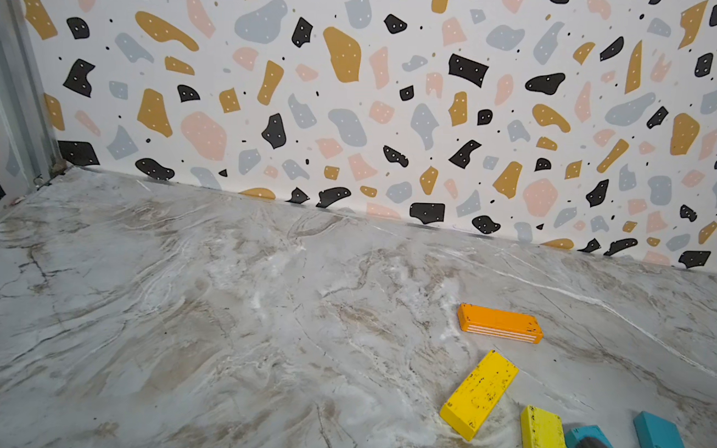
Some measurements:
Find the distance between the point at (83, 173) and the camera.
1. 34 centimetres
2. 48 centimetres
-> 2. 48 centimetres
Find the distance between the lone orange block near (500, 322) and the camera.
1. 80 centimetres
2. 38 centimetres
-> 2. 38 centimetres
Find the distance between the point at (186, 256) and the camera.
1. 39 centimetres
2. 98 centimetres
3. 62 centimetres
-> 1. 39 centimetres
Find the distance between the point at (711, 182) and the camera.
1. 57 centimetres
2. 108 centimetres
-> 1. 57 centimetres
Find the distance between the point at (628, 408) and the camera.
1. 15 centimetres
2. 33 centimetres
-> 2. 33 centimetres
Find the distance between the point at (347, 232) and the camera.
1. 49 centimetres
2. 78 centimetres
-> 1. 49 centimetres
